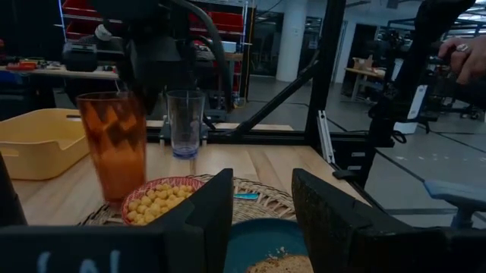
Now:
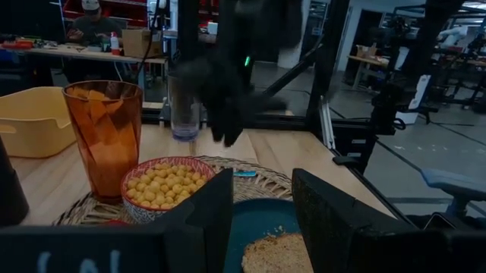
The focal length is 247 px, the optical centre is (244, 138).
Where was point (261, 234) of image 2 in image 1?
[262, 256]
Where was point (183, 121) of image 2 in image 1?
[183, 139]
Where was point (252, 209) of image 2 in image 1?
[253, 228]
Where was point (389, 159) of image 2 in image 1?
[390, 170]
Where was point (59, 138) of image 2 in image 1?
[61, 160]
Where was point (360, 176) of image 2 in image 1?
[360, 190]
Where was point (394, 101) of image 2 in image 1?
[391, 114]
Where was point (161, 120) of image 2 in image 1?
[161, 139]
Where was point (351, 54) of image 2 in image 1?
[348, 66]
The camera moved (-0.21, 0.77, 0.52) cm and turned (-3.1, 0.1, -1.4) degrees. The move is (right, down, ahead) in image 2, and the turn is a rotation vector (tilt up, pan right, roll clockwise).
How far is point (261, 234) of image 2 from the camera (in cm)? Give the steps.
In image 1: (262, 256)
Lens distortion: small
Corrected for the turn = (262, 256) rotated by (3.1, -0.1, 1.4) degrees = (258, 240)
Disparity in y = 240 - 234 = 6 px, too small to triangulate
Depth ≈ 30.4 cm
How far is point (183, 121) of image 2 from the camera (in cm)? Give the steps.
In image 1: (183, 139)
Lens distortion: small
Corrected for the turn = (183, 139) rotated by (3.1, -0.1, 1.4) degrees = (183, 124)
Disparity in y = 124 - 121 = 3 px, too small to triangulate
Depth ≈ 55.6 cm
